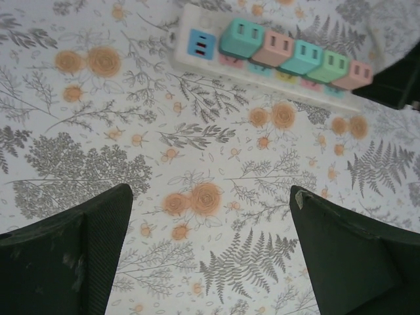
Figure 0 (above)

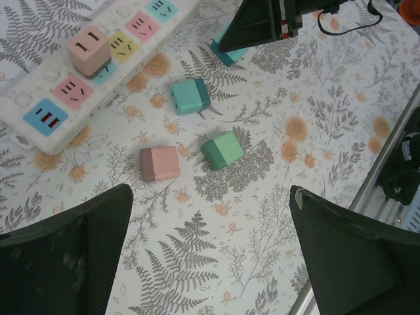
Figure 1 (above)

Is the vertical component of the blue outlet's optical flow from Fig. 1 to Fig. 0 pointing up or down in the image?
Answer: Up.
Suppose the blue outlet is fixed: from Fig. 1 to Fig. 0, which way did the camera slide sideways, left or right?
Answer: Left.
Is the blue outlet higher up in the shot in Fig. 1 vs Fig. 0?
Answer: No.
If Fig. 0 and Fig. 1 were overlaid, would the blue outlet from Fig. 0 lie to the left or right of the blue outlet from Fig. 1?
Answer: Right.
